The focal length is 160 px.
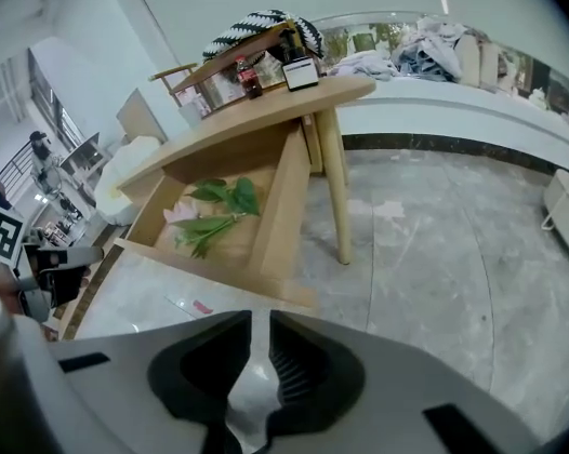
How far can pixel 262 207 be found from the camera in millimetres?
263

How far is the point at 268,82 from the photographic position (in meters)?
0.922

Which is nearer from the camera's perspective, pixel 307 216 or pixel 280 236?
pixel 280 236

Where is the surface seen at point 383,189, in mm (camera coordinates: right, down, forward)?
(434, -162, 665)

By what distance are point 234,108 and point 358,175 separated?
2.049 ft

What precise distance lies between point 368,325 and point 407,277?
184 millimetres

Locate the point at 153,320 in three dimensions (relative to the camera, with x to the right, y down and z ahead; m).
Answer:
(-0.579, 0.425, 0.530)

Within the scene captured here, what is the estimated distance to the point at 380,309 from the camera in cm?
39.1

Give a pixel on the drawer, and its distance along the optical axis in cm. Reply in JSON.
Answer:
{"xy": [242, 241], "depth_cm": 23.7}

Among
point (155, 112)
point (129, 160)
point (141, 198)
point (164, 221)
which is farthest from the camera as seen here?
point (129, 160)

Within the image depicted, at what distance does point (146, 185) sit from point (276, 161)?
0.441 m

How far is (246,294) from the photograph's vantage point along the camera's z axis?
52.2 centimetres

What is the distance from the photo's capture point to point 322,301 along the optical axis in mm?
451

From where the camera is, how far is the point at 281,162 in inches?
7.90

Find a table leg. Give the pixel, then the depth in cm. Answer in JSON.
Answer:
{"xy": [335, 186], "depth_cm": 35.4}

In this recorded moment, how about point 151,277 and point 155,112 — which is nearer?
point 151,277

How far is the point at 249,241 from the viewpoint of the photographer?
23.4 centimetres

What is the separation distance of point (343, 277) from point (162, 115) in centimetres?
169.1

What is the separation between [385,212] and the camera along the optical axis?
23.17 inches
